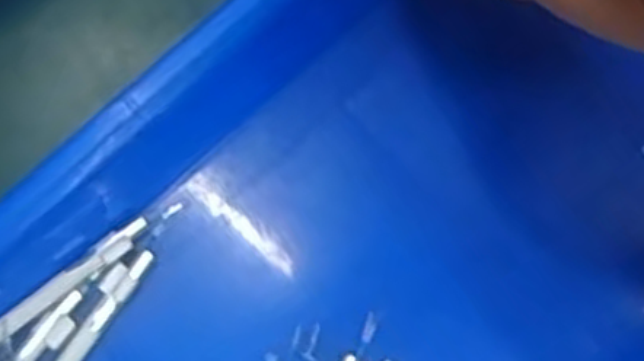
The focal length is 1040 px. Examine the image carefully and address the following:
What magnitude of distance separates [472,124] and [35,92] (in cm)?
12.0

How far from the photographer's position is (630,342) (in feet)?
0.887

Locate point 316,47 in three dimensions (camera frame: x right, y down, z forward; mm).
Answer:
(-1, -35, 271)

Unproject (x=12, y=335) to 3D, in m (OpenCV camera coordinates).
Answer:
(-0.075, 0.038, 0.253)

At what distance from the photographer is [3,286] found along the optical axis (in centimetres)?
25.2

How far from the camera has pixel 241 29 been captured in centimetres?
25.7

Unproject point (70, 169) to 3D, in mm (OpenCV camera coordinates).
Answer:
(-60, -3, 248)

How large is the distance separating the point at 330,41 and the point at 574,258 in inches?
3.42

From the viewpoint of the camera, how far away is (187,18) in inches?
11.34

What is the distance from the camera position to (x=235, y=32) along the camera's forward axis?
0.257 meters

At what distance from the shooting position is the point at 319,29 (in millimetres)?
268

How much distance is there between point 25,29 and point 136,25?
0.107 ft

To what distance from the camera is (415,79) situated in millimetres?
279

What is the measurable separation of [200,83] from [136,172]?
28 mm

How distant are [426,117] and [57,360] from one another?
0.114 metres

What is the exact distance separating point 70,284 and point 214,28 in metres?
0.073

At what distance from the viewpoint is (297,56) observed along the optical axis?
27.0 centimetres

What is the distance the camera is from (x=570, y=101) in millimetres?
278
